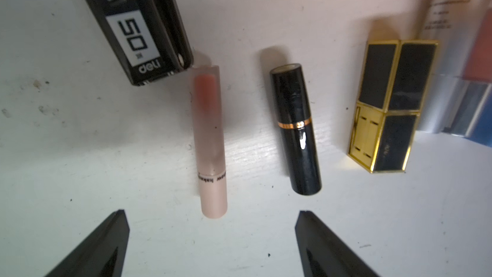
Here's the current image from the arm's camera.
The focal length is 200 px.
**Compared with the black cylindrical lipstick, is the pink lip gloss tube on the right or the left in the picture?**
left

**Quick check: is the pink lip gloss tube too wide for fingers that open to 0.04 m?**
no

